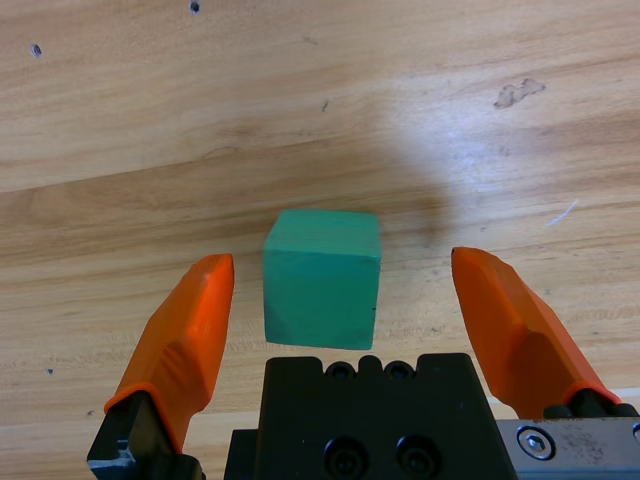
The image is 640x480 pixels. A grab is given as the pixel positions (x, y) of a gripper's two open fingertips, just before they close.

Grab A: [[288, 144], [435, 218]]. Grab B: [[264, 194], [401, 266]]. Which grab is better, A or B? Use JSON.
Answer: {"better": "B", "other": "slips"}

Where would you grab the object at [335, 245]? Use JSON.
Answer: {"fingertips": [[254, 259], [401, 268]]}

